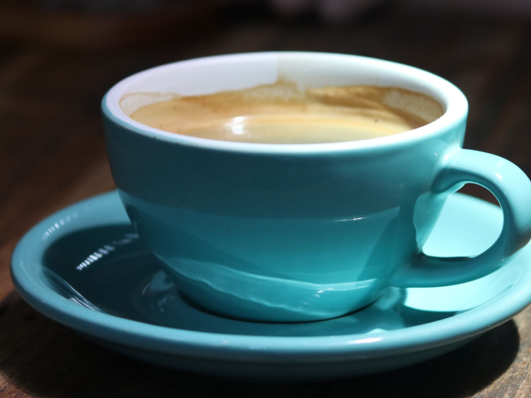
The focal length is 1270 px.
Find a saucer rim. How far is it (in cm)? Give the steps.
Location: (255, 342)
Opposite edges: (18, 292), (524, 307)
Apparent size = sqrt((524 - 18)^2 + (307 - 292)^2) = 506 px
Actual size ≈ 13.0 cm
Depth = focal length * actual size / apparent size = 1270 * 13.0 / 506 = 32.6 cm
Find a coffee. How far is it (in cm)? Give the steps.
Location: (293, 114)
Opposite edges: (132, 117), (441, 112)
Apparent size = sqrt((441 - 132)^2 + (117 - 112)^2) = 309 px
Actual size ≈ 10.0 cm
Depth = focal length * actual size / apparent size = 1270 * 10.0 / 309 = 41.1 cm
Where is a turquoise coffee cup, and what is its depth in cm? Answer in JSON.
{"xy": [303, 192], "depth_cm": 33.3}
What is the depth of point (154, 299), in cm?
37.3
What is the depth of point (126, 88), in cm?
37.9
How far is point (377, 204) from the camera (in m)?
0.342
